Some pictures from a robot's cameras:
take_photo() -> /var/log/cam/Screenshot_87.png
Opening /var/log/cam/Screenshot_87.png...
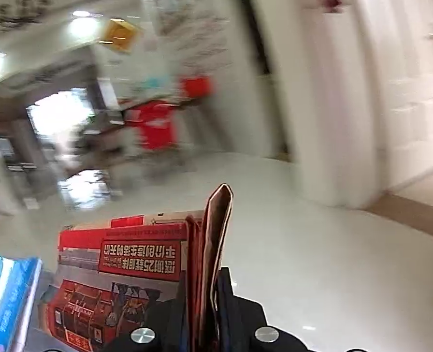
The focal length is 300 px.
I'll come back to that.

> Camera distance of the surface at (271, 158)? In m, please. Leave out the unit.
2.76
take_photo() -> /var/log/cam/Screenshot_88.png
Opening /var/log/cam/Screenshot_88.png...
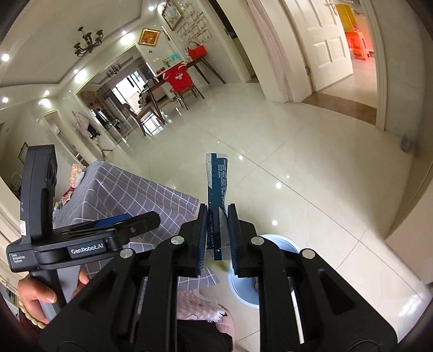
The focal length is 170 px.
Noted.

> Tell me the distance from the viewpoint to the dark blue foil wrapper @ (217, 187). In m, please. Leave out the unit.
0.12
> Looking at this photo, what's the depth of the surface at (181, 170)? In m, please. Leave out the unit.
1.47
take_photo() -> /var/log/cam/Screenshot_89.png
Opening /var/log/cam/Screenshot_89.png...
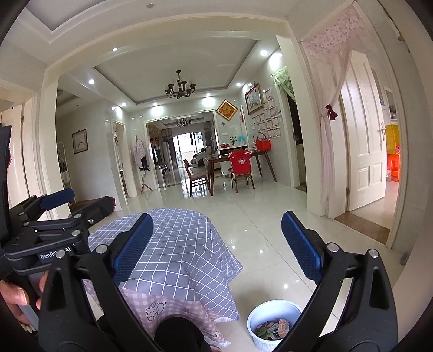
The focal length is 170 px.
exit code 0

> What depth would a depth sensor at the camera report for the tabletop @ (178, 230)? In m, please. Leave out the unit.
0.57
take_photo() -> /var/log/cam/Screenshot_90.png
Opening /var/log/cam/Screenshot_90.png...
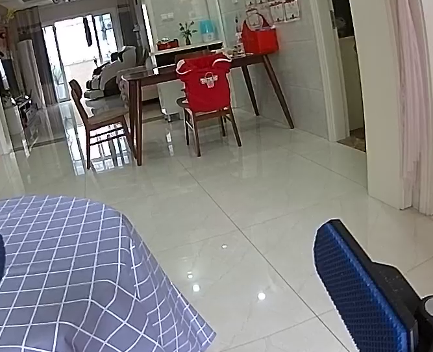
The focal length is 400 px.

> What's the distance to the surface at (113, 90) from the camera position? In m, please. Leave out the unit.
4.87
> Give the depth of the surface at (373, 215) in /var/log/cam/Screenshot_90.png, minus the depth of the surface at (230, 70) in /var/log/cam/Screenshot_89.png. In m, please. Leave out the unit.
-1.41
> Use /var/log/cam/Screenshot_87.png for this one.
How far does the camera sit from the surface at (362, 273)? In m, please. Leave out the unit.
1.09
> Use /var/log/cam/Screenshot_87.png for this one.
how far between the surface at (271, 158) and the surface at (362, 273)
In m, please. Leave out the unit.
1.76
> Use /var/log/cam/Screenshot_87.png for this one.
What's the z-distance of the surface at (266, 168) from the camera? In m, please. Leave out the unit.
2.56
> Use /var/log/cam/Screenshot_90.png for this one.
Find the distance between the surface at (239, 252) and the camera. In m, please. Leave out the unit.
1.79
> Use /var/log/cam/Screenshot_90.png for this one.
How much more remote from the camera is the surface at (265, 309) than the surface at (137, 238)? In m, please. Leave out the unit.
0.74
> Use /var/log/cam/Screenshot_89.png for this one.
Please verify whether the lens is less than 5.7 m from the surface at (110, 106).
yes
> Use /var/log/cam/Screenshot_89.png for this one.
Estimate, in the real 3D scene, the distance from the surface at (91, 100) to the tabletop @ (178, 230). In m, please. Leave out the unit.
3.57
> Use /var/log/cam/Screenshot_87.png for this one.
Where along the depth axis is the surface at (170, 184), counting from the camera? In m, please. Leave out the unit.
2.81
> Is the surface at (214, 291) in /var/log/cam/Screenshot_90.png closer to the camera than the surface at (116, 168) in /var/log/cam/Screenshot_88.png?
no
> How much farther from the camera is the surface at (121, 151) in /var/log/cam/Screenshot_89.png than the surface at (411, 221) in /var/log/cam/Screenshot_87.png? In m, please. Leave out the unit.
2.58
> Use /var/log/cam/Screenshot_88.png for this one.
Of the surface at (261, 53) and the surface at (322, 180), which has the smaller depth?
surface at (322, 180)
